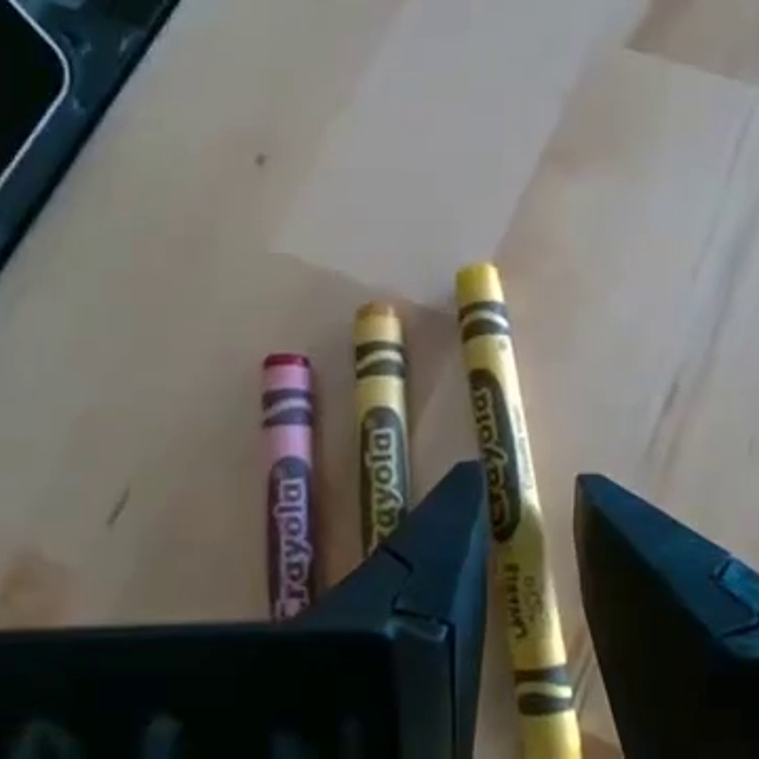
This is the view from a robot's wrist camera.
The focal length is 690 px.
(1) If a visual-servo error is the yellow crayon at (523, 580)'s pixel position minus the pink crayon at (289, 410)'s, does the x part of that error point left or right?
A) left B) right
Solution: B
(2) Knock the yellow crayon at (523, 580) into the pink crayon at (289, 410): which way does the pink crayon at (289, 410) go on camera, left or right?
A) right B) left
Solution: B
